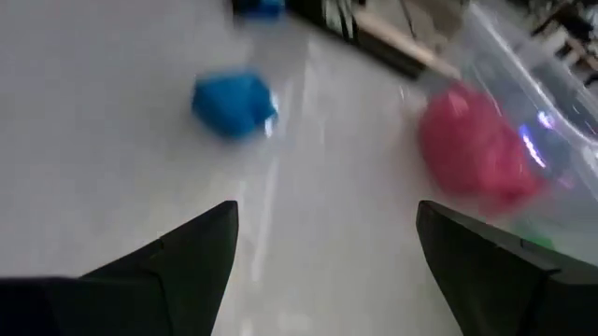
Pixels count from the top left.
Depth estimate for the spot at x=190, y=77, please. Answer in a sentence.
The z-distance from the camera to the spot at x=190, y=77 is 11.9 in.
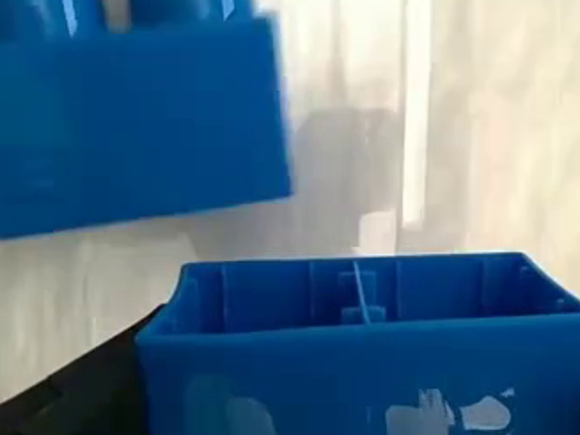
Depth estimate for the spot at x=164, y=311, please. Answer in a sentence.
The z-distance from the camera to the spot at x=164, y=311 is 3.5 in.
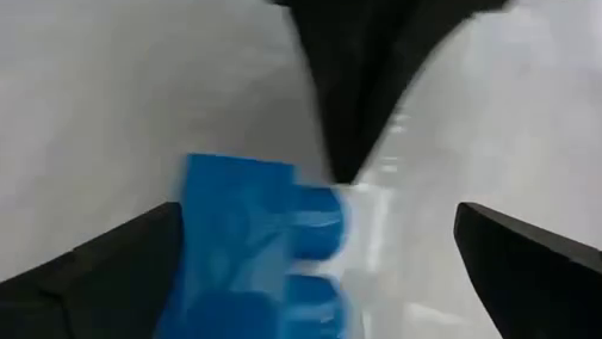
Depth estimate for the spot at x=584, y=5, please. Answer in a sentence.
The z-distance from the camera to the spot at x=584, y=5 is 9.7 in.
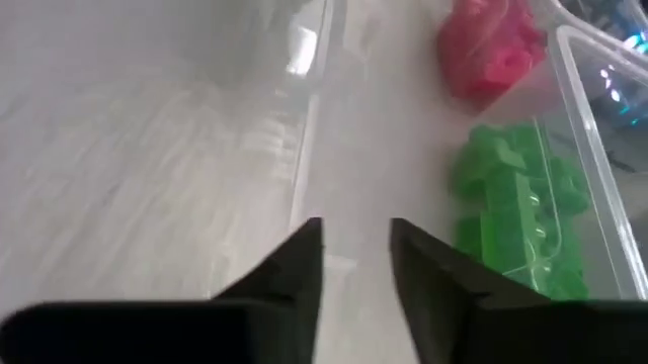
Depth estimate for the spot at x=267, y=187, please. Answer in a sentence.
The z-distance from the camera to the spot at x=267, y=187 is 10.9 in.
